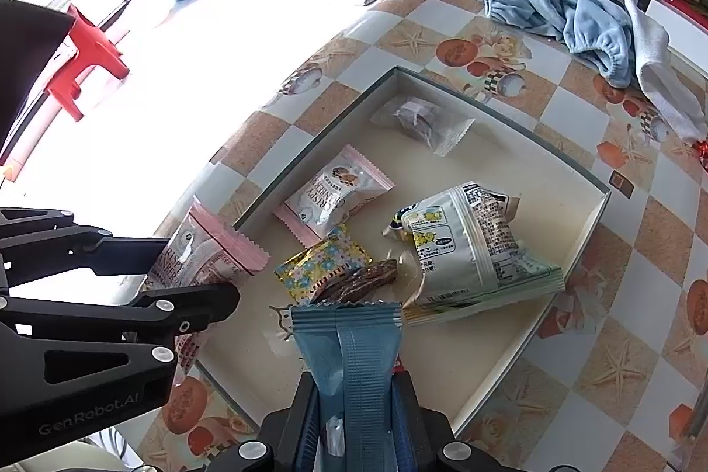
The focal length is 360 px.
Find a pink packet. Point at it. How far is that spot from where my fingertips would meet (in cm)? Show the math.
Where the fingertips would meet: pixel (359, 388), depth ≈ 12.9 cm
Pink packet: pixel (350, 181), depth ≈ 25.7 cm
Ahead = object depth - fingertip depth = 25.7 - 12.9 = 12.8 cm
Right of the fingertips ≈ -0.5 cm
Down from the fingertips ≈ -11.6 cm
Total distance = √(ahead² + right² + down²) = √(12.8² + (-0.5)² + (-11.6)²) = 17.3 cm
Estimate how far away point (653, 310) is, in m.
0.217
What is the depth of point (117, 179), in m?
1.122
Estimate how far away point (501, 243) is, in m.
0.187
